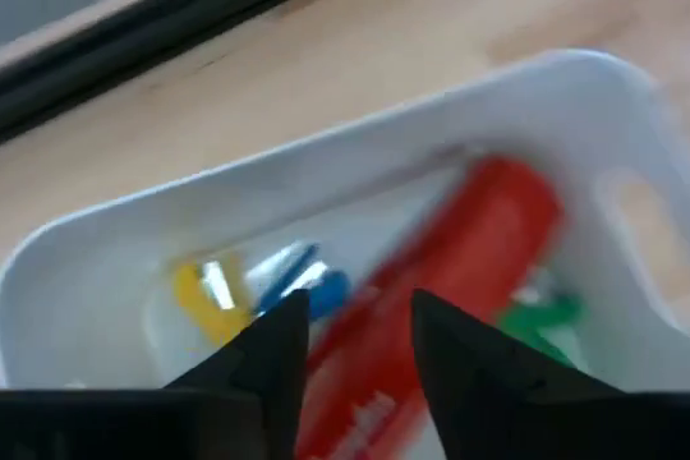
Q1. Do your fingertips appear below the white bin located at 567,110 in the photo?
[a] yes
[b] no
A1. a

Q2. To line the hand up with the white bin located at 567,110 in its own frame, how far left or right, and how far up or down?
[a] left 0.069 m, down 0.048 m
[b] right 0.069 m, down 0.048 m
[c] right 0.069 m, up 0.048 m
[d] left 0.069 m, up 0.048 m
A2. c

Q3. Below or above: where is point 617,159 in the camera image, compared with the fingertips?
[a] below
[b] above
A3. b

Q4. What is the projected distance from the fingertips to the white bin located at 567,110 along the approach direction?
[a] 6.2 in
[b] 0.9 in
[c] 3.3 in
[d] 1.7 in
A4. d

